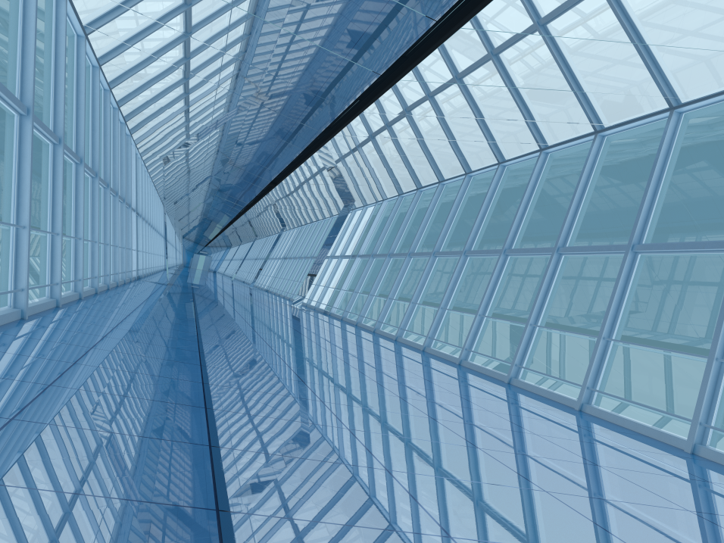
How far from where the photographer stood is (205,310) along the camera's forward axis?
14564 millimetres

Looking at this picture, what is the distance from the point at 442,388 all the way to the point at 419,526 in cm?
543

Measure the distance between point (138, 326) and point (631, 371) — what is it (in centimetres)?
3789

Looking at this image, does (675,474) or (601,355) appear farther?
(601,355)

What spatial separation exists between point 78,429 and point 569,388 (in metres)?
37.6

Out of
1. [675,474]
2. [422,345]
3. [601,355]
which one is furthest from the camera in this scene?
[422,345]

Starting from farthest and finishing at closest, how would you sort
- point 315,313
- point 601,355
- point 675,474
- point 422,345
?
point 315,313 > point 422,345 > point 601,355 > point 675,474

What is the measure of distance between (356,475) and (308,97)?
23.2 ft

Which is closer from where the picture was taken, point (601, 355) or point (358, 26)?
point (358, 26)

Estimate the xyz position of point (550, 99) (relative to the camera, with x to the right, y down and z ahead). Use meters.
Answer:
(2.74, -2.41, 8.98)

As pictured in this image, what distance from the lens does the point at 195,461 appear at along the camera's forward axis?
355cm

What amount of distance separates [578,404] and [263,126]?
761cm

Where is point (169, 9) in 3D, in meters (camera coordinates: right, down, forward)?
(-2.69, -3.51, 8.28)

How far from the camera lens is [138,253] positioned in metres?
24.9

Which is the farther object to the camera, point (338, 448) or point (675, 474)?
point (675, 474)

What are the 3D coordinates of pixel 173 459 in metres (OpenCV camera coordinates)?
(-0.91, 0.86, 3.52)

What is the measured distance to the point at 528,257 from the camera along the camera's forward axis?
121 ft

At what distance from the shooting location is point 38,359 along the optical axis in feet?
17.6

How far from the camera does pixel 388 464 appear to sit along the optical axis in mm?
4269

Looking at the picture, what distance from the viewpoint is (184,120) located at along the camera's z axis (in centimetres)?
1534

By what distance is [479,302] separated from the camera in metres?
34.6

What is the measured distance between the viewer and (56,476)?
2.96 metres

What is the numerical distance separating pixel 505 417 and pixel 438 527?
13.3 feet
